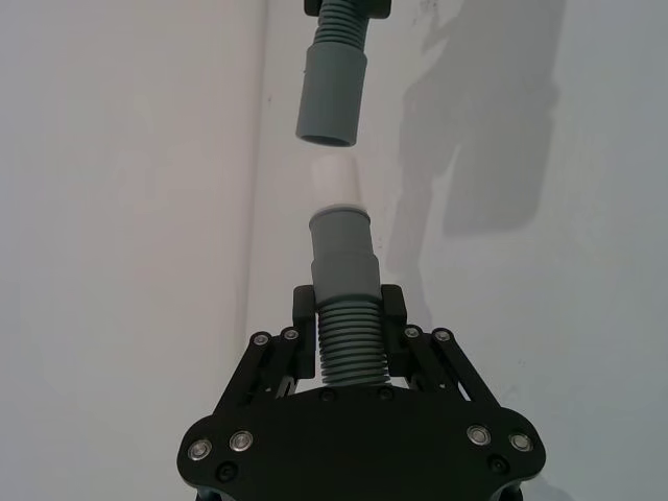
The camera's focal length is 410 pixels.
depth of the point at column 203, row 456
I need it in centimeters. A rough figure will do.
9 cm.
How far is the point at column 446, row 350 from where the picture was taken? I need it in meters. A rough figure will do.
0.13 m.
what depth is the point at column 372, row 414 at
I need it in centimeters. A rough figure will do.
10 cm.
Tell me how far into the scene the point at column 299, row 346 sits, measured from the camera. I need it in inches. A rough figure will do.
5 in.
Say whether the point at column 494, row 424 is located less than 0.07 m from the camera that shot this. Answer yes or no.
No.
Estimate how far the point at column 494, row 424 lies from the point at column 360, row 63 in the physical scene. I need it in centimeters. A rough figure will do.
15 cm.
